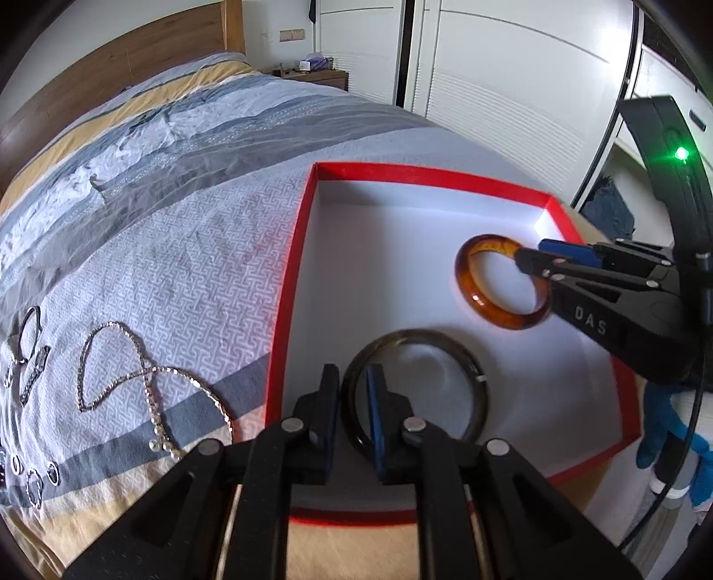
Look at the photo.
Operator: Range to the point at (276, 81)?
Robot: Close to 0.580 m.
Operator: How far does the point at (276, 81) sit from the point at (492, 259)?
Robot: They're about 0.787 m apart.
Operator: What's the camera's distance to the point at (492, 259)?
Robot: Depth: 0.183 m.
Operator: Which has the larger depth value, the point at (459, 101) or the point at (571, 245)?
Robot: The point at (459, 101) is farther.
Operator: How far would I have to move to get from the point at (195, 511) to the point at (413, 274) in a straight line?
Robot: About 0.165 m apart.
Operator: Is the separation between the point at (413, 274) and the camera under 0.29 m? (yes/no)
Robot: yes
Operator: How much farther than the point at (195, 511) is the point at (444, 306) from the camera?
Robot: by 0.121 m
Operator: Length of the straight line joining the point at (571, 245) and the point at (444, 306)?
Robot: ~0.105 m
